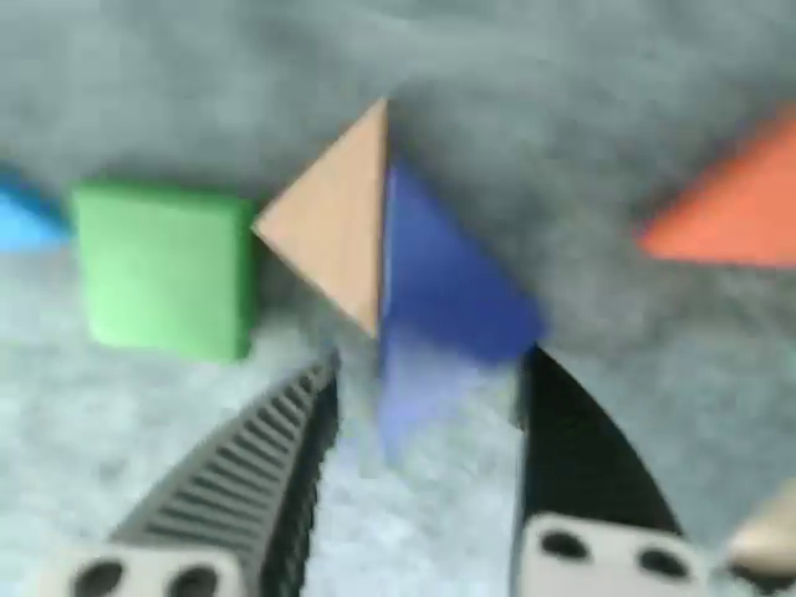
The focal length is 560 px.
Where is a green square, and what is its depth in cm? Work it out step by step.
Pixel: (162, 268)
Edges: (160, 347), (166, 181)
Size in the image = √((166 - 160)² + (347 - 181)²) = 166 px
Actual size ≈ 3.3 cm
Distance = focal length × actual size / size in the image = 560 × 3.3 / 166 = 11.1 cm
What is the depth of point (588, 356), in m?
0.12
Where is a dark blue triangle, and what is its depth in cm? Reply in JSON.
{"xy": [442, 281], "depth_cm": 11.3}
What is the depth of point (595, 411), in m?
0.10
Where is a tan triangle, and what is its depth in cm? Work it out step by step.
Pixel: (335, 230)
Edges: (262, 212), (382, 218)
Size in the image = √((382 - 262)² + (218 - 212)²) = 120 px
Actual size ≈ 2.3 cm
Distance = focal length × actual size / size in the image = 560 × 2.3 / 120 = 10.7 cm
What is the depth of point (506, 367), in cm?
12.5
